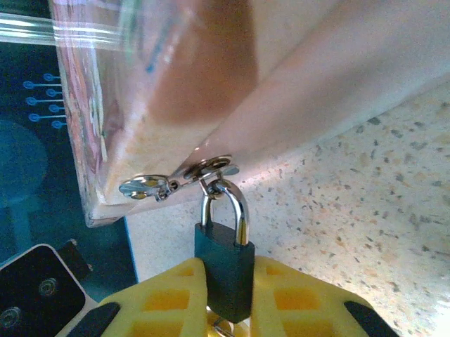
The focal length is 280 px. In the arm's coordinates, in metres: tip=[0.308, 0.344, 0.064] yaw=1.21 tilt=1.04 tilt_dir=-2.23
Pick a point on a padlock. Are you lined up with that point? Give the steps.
Padlock: pixel (225, 270)
Going straight down, the gripper lands at: (332, 236)
Gap right in the image ≈ 0.009 m (measured in the arm's xy plane; from this camera angle, the point appears left of the landing spot)
Gap up in the image ≈ 0.009 m (measured in the arm's xy plane; from this camera angle, the point appears below the landing spot)
Image right, in the arm's axes = (cos(yaw), sin(yaw)) = (cos(1.21), sin(1.21)) = (0.353, 0.936)
Image up, in the arm's axes = (-sin(yaw), cos(yaw)) = (-0.936, 0.353)
Move = gap right · image right + gap up · image up = 0.009 · (0.353, 0.936) + 0.009 · (-0.936, 0.353) = (-0.005, 0.012) m
Goal = tip + move = (0.308, 0.344) + (-0.005, 0.012) = (0.303, 0.356) m
Length of the move = √((-0.005)² + 0.012²) = 0.013 m
Lined up (within 0.02 m)? 0.013 < 0.02, so yes
